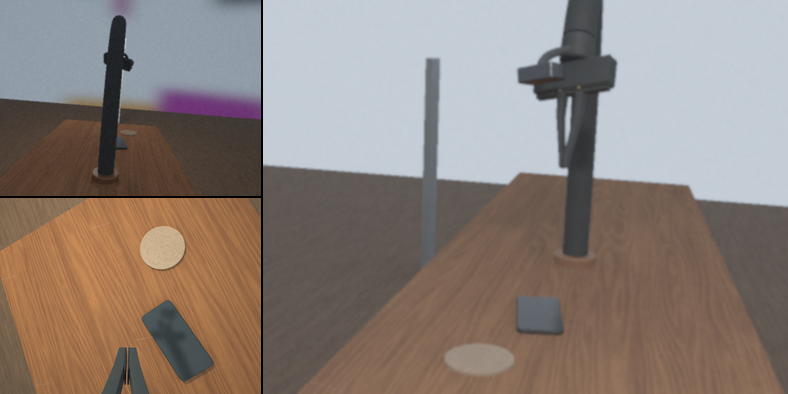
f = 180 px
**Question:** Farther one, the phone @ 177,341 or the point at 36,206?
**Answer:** point at 36,206

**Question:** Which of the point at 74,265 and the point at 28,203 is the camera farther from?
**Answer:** point at 28,203

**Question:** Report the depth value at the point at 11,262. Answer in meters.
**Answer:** 0.474

